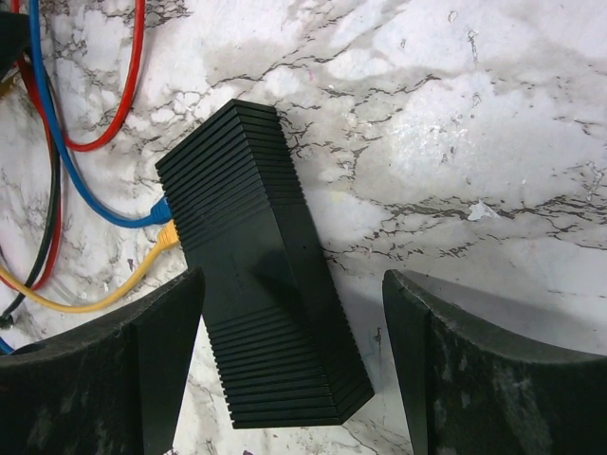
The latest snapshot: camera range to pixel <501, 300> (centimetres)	12.9
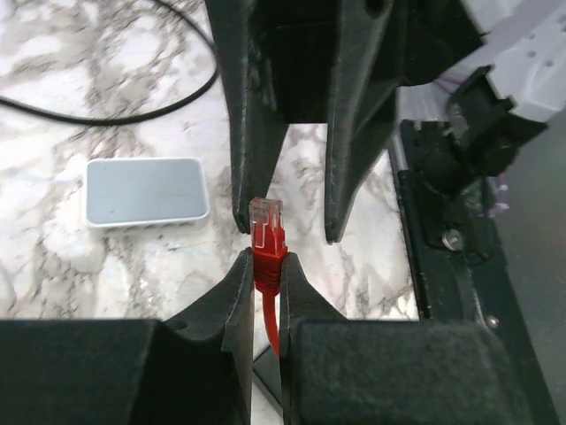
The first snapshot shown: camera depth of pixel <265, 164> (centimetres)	15.9
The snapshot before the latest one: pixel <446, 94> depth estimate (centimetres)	13.4
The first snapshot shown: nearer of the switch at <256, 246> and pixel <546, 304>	pixel <546, 304>
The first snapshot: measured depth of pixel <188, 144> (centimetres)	17.9
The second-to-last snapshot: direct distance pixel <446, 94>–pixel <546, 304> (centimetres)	8.0
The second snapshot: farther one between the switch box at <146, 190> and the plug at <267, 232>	switch box
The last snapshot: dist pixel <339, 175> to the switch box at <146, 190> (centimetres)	23.8
